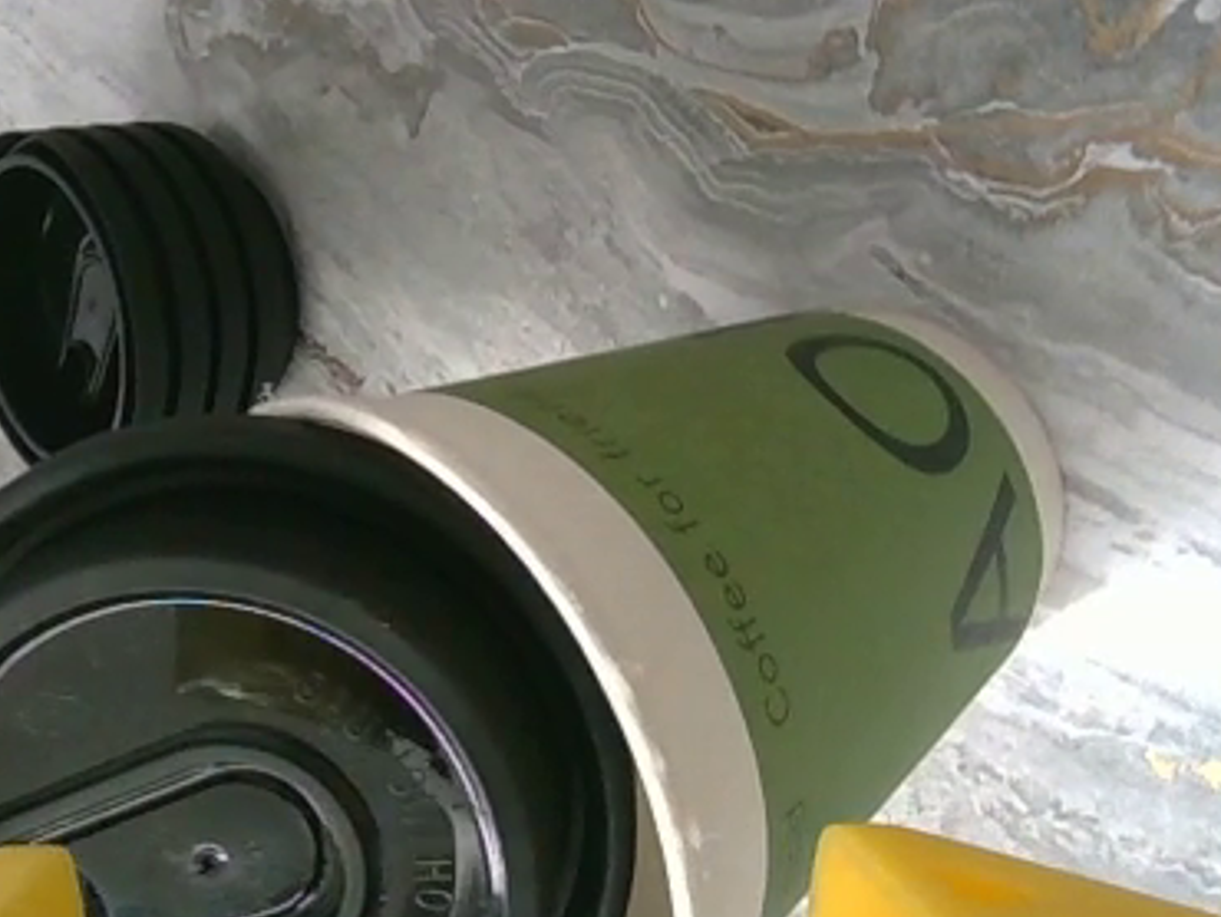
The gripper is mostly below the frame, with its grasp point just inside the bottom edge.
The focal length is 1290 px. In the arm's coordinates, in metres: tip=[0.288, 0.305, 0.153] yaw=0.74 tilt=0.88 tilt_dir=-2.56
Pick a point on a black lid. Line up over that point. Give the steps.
Black lid: at (130, 291)
Spot straight below the gripper: (703, 742)
Gap right in the picture: about -0.197 m
Gap up in the picture: about 0.000 m
Picture right, in the arm's axes = (cos(yaw), sin(yaw)) = (cos(0.74), sin(0.74)) = (0.738, 0.674)
Picture up, in the arm's axes = (-sin(yaw), cos(yaw)) = (-0.674, 0.738)
Move = gap right * picture right + gap up * picture up = -0.197 * (0.738, 0.674) + 0.000 * (-0.674, 0.738) = (-0.145, -0.133) m
Target = tip + move = (0.288, 0.305) + (-0.145, -0.133) = (0.143, 0.172) m
Distance to move = sqrt((-0.145)^2 + (-0.133)^2) = 0.197 m
Lined up before moving (within 0.02 m)? 0.197 >= 0.02, so no
